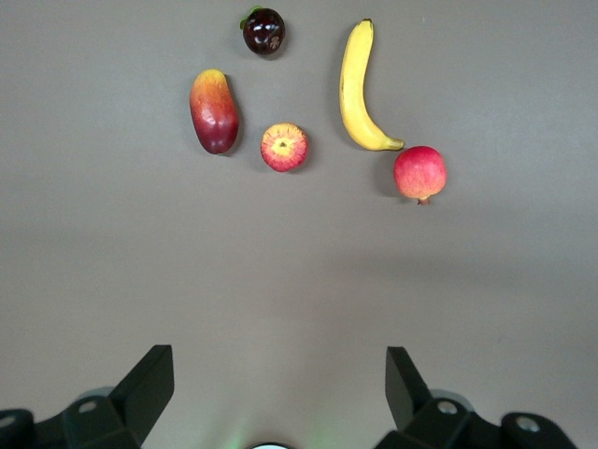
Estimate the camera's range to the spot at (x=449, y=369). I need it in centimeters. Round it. 65 centimetres.
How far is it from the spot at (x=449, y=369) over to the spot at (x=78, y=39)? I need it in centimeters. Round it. 82 centimetres.
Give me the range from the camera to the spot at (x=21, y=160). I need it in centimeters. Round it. 60 centimetres.
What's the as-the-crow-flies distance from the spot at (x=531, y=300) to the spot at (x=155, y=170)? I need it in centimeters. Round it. 67 centimetres.
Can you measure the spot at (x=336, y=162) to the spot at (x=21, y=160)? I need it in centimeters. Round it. 52 centimetres.
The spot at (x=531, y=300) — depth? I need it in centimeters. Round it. 61 centimetres.
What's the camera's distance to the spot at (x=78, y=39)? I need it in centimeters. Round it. 56 centimetres.
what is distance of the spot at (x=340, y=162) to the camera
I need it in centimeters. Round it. 58 centimetres.
